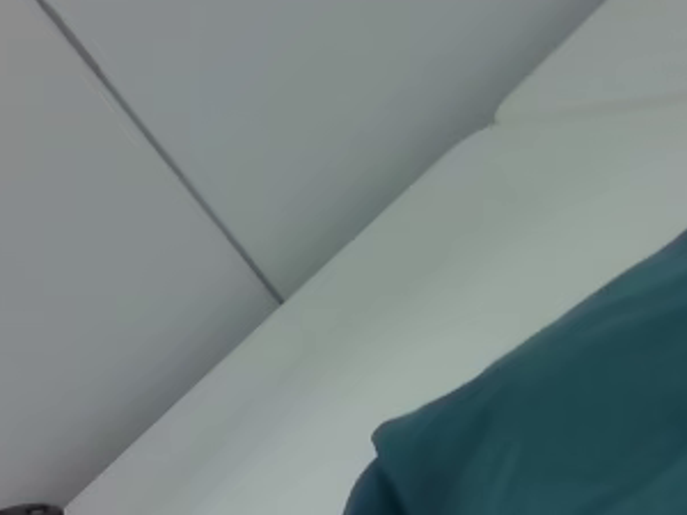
[request] Which is closer to the camera if you compare the surface at (482, 113) and the surface at (500, 168)?
[reply] surface at (500, 168)
[request] Can you see whether the surface at (484, 349) or the surface at (97, 111) is farther from the camera?
[reply] surface at (97, 111)
[request] How far from the camera would you say the surface at (216, 143) is (centimeters)? No need to be exact.
[reply] 94
[request] What's the camera's distance to the surface at (362, 449) (centimeters)? No need to be exact.
[reply] 62
[request] How distant is the surface at (193, 465) from the surface at (500, 168) (centimeters)? No need to be exact.
[reply] 25
[request] Quick one: depth of the surface at (193, 465) (centimeters)? No need to be exact.
[reply] 76
